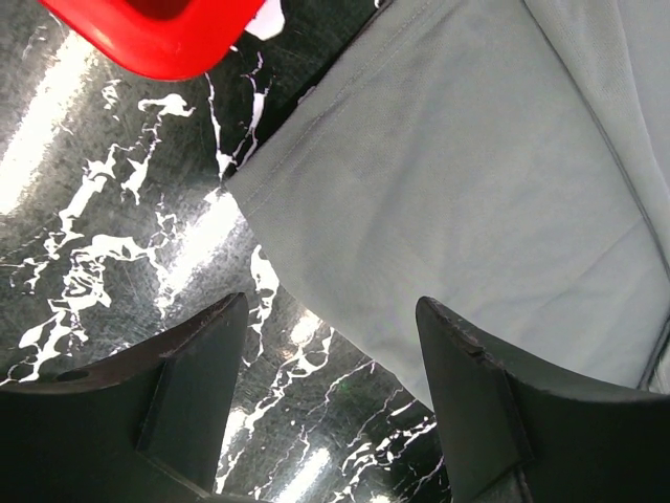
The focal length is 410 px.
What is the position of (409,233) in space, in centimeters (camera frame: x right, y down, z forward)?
(4.7, -1.4, 26.2)

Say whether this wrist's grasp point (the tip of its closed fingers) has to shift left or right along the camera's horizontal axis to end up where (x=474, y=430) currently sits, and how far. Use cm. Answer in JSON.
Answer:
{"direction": "right", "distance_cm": 3.4}

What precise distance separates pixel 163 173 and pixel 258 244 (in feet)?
0.20

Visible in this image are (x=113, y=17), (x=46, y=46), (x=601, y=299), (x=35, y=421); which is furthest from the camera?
(x=601, y=299)

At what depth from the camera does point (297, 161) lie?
0.22 m

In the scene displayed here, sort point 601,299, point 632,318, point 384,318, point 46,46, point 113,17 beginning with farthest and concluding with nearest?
point 632,318
point 601,299
point 384,318
point 46,46
point 113,17

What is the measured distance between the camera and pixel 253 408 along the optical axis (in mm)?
285

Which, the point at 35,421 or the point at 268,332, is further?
the point at 268,332

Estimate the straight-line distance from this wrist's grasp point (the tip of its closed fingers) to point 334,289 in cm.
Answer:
11.3

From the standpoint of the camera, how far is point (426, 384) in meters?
0.32

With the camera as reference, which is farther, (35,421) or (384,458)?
(384,458)

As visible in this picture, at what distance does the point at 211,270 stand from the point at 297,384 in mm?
109

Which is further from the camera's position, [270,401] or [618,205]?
[618,205]

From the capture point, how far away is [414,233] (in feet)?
0.86

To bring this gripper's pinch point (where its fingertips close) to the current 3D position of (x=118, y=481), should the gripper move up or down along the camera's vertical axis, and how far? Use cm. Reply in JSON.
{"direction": "down", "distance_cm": 1.8}

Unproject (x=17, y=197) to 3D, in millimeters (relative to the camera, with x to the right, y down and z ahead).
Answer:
(-146, -27, 185)

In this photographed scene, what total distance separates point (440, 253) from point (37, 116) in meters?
0.23

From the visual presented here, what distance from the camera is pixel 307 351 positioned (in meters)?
0.28

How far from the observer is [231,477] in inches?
12.12

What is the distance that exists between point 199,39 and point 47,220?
140 millimetres

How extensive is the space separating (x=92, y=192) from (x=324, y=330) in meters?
0.16

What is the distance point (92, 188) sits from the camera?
193 mm

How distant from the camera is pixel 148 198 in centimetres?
20.3

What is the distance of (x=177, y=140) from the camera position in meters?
0.20

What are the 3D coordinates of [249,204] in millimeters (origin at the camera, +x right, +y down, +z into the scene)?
(-47, -27, 221)

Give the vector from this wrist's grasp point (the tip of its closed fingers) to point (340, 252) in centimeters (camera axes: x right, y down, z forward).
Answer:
(0.4, -2.1, 10.3)

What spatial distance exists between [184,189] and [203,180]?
0.41 inches
